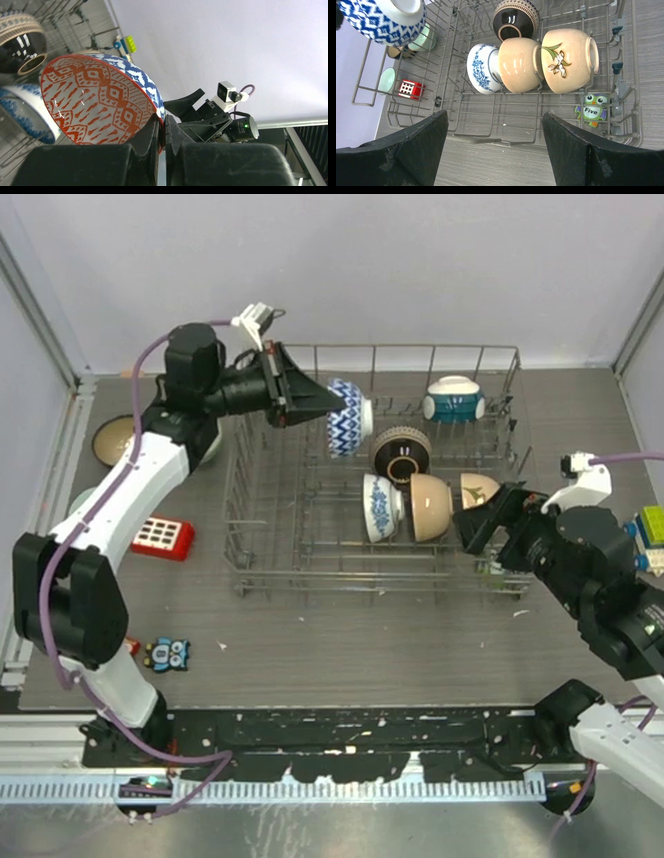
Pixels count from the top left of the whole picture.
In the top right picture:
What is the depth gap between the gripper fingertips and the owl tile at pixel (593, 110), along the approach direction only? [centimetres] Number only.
10.0
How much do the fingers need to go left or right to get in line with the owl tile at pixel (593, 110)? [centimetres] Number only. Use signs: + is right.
18.8
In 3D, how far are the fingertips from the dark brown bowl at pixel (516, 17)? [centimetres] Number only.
27.3
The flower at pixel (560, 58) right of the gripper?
Yes
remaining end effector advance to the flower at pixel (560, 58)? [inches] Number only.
4.9
